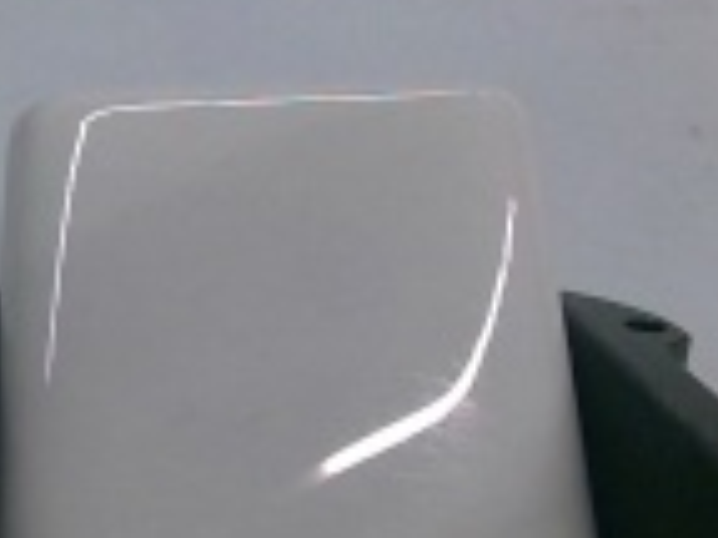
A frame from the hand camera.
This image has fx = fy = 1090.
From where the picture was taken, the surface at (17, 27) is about 12.6 centimeters away.
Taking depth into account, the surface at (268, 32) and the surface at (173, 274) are 6.0 centimeters apart.
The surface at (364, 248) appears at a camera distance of 8.1 centimeters.
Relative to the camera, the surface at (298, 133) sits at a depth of 8.5 centimeters.
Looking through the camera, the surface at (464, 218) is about 8.4 centimeters away.
